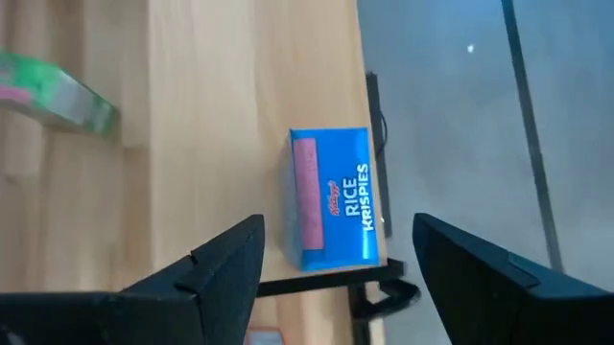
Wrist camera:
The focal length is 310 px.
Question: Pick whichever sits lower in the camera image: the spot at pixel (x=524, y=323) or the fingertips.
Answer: the spot at pixel (x=524, y=323)

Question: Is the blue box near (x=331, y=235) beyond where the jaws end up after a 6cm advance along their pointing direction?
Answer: no

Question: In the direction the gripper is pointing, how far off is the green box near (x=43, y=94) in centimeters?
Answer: 17.9cm

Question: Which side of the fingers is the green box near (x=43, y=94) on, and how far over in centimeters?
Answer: left: 24.6cm

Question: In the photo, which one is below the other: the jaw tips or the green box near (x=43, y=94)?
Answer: the jaw tips

